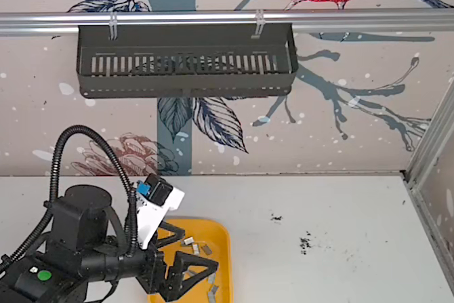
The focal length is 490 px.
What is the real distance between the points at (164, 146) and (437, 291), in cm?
68.2
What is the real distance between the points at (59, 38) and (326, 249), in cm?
72.6
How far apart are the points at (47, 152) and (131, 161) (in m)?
0.209
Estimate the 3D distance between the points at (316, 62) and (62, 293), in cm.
78.1
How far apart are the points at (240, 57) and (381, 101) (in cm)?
38.0
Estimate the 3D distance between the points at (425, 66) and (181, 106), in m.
0.525
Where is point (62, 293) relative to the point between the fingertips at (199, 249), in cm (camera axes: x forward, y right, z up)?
-16.4, -16.8, -4.0
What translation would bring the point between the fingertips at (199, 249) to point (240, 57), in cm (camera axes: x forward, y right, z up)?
24.3, 10.2, 35.9
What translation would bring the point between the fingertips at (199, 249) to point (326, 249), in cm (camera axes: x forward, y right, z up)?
37.6, 31.7, -2.2
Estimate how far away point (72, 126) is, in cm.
57.9
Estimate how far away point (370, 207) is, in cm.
117.2
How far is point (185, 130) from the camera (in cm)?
117.8
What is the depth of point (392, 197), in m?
1.199
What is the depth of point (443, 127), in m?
1.134
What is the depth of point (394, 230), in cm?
113.2
